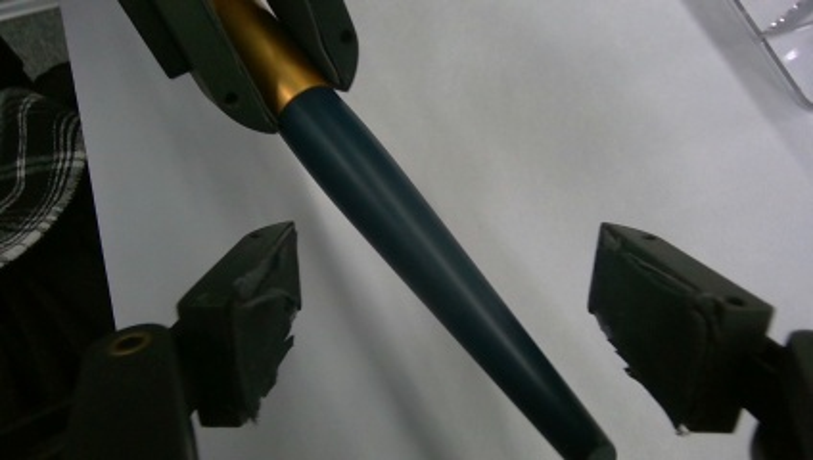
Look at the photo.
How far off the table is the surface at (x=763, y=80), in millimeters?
0
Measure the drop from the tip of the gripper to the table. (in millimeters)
50
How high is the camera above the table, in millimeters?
159
